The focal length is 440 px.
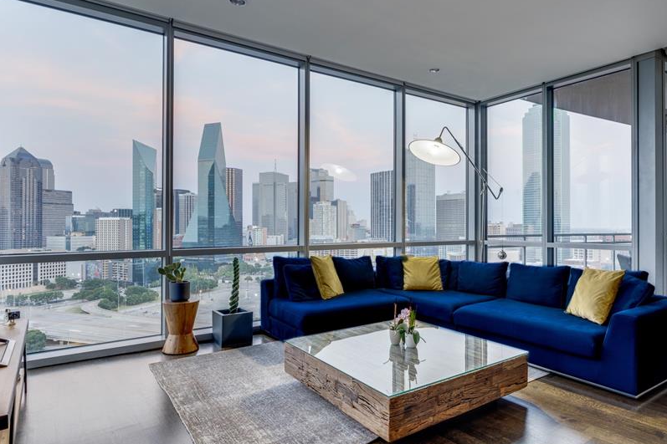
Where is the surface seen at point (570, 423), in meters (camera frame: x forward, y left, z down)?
(2.44, -1.37, 1.16)

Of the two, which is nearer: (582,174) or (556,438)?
(556,438)

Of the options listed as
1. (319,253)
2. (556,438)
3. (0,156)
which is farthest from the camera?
(319,253)

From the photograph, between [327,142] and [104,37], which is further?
[327,142]

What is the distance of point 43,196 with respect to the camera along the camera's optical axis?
371 cm

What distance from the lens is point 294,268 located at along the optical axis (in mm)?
4241

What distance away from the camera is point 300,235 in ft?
16.1

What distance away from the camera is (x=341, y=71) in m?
5.17

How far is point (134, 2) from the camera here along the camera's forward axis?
3.74m

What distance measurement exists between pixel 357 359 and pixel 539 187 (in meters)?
4.02

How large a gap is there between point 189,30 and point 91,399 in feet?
10.6

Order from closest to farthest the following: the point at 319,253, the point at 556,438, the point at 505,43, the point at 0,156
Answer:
the point at 556,438, the point at 0,156, the point at 505,43, the point at 319,253

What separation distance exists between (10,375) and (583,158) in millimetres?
5583

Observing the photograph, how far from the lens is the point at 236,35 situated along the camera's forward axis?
4.37 metres

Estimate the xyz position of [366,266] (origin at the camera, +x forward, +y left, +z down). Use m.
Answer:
(4.86, -0.37, 0.49)

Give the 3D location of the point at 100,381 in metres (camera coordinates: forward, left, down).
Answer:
(3.24, 1.66, 1.15)

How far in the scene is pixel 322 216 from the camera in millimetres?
5057

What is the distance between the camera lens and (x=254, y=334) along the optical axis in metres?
4.51

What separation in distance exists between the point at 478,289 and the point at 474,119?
296 cm

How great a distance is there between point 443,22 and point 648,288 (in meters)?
2.72

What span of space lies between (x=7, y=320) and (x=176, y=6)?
8.96ft

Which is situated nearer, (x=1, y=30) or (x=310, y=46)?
(x=1, y=30)

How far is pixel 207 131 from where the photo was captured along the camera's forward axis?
4470mm
